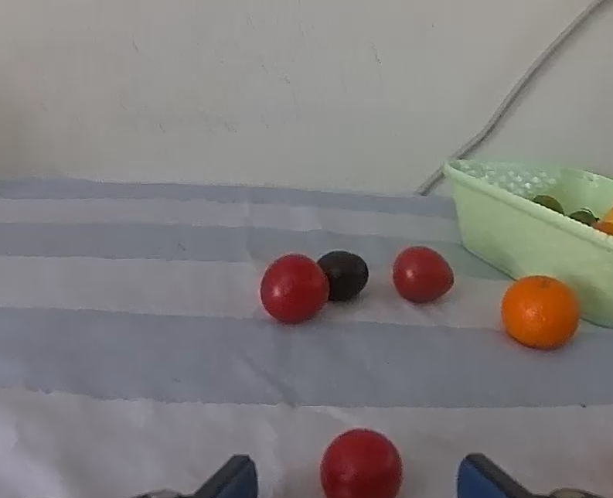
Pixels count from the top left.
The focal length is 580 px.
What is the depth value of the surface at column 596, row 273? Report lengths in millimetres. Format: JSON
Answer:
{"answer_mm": 268}
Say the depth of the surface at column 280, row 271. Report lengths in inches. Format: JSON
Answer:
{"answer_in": 10}
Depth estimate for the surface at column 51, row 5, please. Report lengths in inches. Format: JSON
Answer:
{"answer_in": 16}
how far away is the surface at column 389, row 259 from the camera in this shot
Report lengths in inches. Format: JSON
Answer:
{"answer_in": 13}
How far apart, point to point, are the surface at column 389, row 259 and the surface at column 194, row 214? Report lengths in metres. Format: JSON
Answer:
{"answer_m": 0.14}
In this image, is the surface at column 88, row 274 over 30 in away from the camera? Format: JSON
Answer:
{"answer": false}
